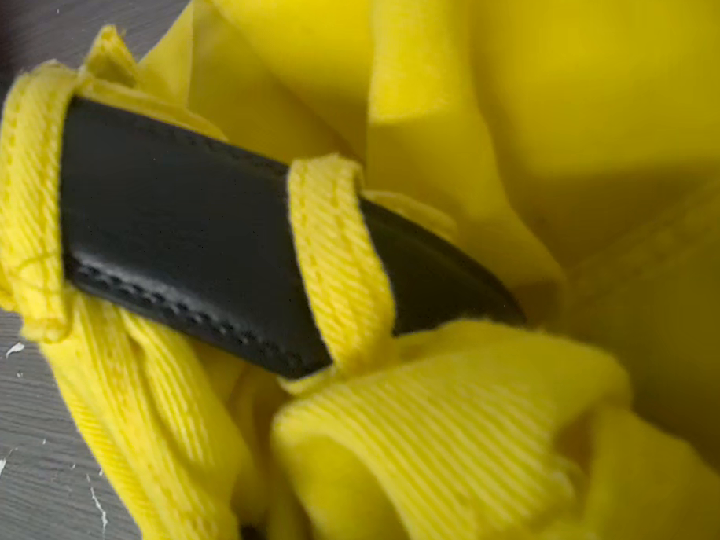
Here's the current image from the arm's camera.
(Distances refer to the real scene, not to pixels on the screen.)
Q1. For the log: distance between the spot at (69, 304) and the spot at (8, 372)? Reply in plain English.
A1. roughly 25 cm

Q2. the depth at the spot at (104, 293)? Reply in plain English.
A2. Around 7 cm.

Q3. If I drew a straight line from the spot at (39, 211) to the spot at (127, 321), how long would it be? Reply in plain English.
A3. My estimate is 2 cm.

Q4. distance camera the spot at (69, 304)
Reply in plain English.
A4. I'd estimate 7 cm.

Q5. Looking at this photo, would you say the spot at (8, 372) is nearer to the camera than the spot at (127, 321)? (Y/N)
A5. N

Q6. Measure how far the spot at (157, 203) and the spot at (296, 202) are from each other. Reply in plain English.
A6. 2 cm

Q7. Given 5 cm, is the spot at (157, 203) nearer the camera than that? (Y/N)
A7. N

